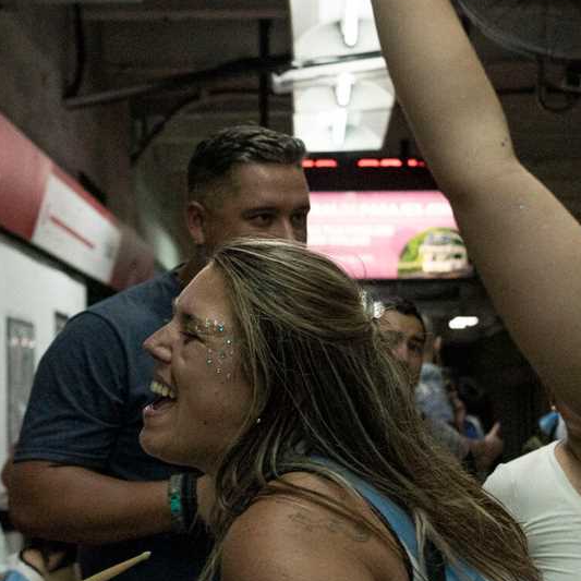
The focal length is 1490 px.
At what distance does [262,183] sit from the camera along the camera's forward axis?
2.91 metres

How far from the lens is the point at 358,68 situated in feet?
23.1

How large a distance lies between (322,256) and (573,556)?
1.14m

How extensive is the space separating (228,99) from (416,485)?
1066 cm

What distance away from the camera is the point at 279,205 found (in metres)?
2.94

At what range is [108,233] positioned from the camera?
1014 cm

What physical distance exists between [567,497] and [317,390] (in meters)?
1.27

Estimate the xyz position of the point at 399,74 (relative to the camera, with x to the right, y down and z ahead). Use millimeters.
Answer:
(116, -230, 1589)

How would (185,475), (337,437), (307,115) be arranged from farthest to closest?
1. (307,115)
2. (185,475)
3. (337,437)

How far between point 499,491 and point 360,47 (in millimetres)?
4000

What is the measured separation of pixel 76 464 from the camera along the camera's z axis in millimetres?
2794

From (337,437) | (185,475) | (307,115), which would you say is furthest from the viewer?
(307,115)

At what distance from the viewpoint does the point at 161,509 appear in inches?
105

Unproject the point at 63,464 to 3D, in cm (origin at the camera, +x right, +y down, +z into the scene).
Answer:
(-43, 33, 279)

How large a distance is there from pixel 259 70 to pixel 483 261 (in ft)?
23.5

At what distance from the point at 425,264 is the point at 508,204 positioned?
25.7ft

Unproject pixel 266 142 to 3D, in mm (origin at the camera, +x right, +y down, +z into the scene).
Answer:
(-47, -293, 2949)

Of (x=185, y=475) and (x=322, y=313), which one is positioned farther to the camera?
(x=185, y=475)

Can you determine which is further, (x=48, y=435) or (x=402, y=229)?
(x=402, y=229)

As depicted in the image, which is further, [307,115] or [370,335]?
[307,115]

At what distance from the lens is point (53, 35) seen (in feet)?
30.1

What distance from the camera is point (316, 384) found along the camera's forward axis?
181 centimetres

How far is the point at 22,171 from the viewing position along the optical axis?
725 cm
